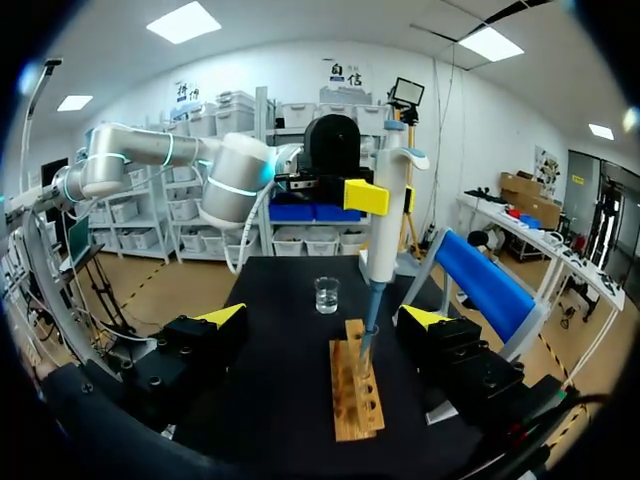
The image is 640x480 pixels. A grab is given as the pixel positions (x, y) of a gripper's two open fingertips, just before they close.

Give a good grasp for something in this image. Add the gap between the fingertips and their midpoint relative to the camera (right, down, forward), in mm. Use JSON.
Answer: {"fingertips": [[310, 297], [343, 299]], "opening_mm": 86, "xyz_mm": [6, 169, 532]}

